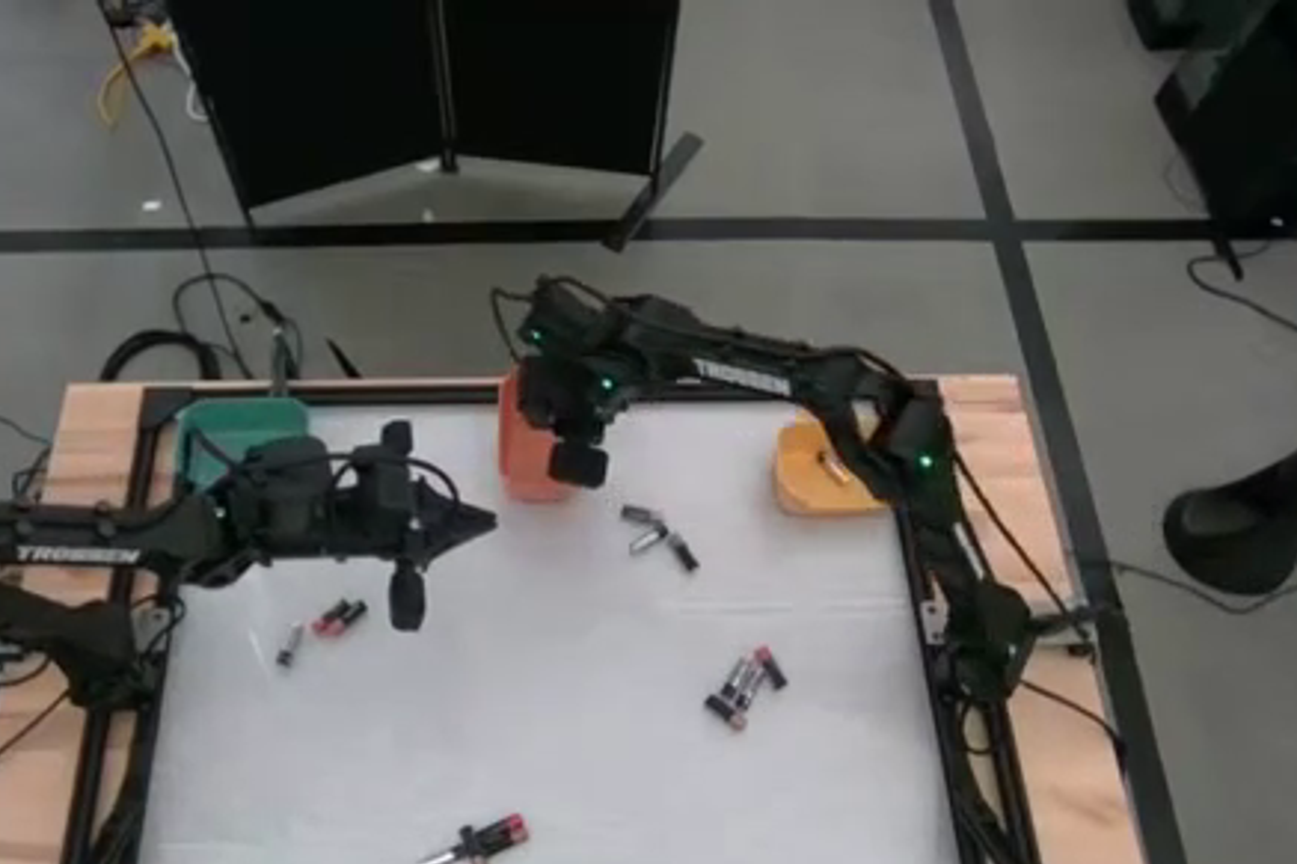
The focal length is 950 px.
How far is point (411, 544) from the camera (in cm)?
83.1
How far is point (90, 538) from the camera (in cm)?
73.6
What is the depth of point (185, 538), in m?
0.778
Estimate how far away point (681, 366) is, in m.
0.855
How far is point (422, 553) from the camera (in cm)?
83.1
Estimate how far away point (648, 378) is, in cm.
88.1
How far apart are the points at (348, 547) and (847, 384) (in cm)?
44.3
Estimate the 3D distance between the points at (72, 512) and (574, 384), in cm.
49.7
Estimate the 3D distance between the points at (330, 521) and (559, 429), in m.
0.324
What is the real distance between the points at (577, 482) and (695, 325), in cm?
23.5
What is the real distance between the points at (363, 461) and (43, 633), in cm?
33.2
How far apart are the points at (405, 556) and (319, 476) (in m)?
0.118
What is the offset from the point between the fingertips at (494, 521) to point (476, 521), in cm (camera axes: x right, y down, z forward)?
-1.7, 0.0, 0.4
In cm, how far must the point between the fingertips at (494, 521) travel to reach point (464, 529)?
3.4
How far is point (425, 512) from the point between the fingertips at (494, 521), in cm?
6.4
